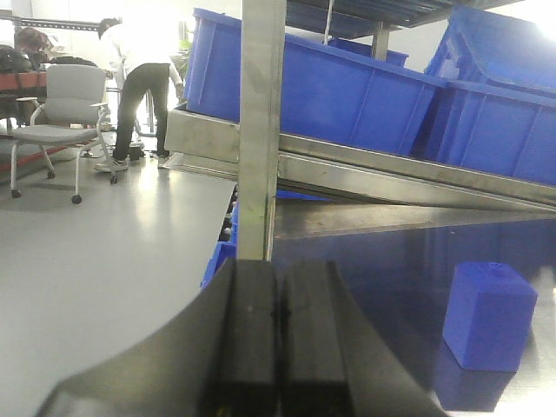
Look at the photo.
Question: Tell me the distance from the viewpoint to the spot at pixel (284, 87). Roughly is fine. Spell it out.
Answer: thirty inches

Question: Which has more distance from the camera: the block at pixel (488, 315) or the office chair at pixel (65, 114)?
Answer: the office chair

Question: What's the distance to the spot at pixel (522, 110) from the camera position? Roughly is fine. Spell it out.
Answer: twenty-nine inches

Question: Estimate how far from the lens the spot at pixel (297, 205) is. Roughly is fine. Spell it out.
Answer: twenty-seven inches

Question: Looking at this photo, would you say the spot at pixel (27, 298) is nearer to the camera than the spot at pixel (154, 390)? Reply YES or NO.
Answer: NO

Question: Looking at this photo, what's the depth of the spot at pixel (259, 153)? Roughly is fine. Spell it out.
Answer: twenty-six inches

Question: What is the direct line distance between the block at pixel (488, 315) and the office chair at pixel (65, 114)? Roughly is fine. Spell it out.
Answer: one hundred thirteen inches

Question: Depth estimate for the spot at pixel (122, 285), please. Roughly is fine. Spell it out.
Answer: sixty-five inches

